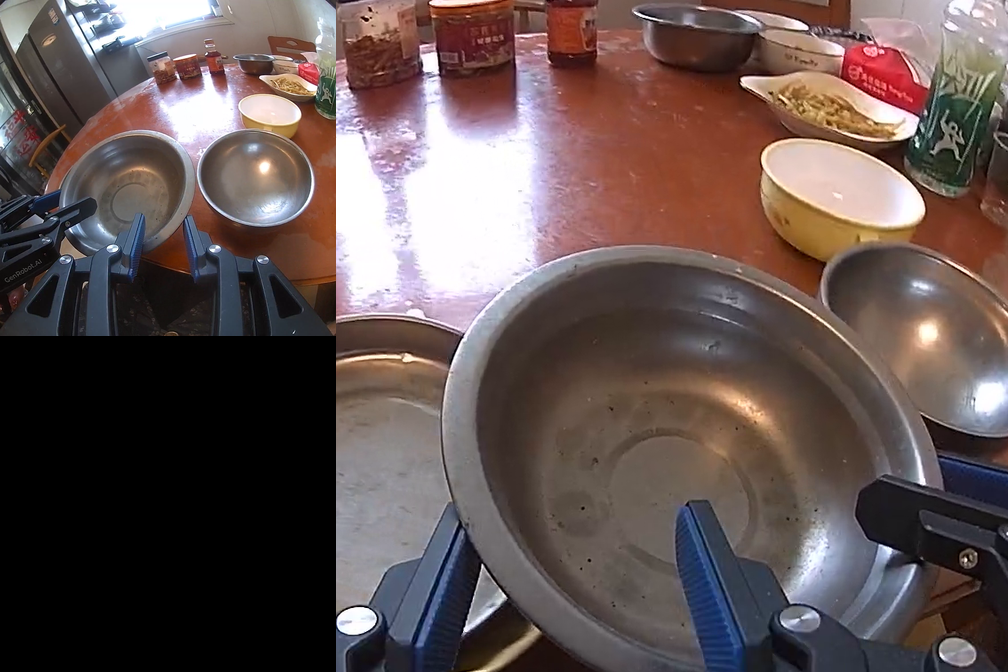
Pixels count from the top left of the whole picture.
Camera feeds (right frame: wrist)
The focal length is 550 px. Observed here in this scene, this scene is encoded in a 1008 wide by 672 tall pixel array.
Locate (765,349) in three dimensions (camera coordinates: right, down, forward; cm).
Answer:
(3.3, 0.5, 19.4)

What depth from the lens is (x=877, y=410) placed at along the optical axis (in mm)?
177

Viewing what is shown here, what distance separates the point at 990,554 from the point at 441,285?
0.944 ft

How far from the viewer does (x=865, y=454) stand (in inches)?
6.94

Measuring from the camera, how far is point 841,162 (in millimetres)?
377

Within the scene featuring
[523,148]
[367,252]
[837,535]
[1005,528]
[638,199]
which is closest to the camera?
[1005,528]

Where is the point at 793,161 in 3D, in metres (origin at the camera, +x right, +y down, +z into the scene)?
(0.089, -0.123, 0.369)

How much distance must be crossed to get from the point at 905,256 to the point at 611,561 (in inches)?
7.93

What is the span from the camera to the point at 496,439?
0.438 feet

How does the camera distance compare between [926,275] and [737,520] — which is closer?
[737,520]

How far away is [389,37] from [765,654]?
2.232ft

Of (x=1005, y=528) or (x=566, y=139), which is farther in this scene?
(x=566, y=139)

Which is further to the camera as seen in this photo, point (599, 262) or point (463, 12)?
point (463, 12)

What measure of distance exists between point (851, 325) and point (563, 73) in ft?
1.629

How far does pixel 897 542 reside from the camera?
0.432 feet

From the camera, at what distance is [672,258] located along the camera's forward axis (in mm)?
183

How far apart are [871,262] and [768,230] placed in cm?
12.6

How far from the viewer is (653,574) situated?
150 millimetres

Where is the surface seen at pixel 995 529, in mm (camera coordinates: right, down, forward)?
(81, 44, 111)

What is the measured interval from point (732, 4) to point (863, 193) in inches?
41.65

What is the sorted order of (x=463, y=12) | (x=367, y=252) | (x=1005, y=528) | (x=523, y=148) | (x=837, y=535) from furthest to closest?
1. (x=463, y=12)
2. (x=523, y=148)
3. (x=367, y=252)
4. (x=837, y=535)
5. (x=1005, y=528)

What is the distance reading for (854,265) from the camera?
0.799 ft

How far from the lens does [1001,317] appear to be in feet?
0.787
